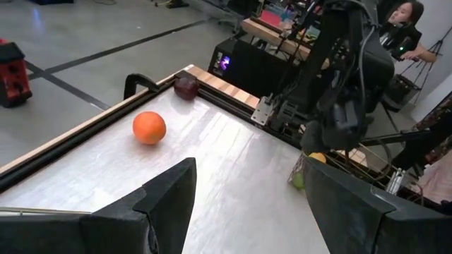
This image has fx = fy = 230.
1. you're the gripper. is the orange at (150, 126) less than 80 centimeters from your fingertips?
yes
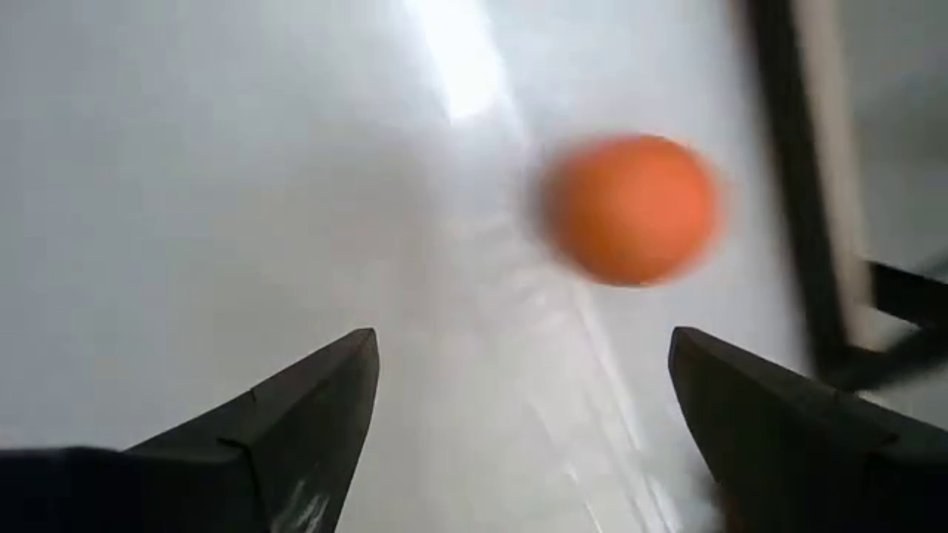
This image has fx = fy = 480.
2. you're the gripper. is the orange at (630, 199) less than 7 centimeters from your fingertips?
no
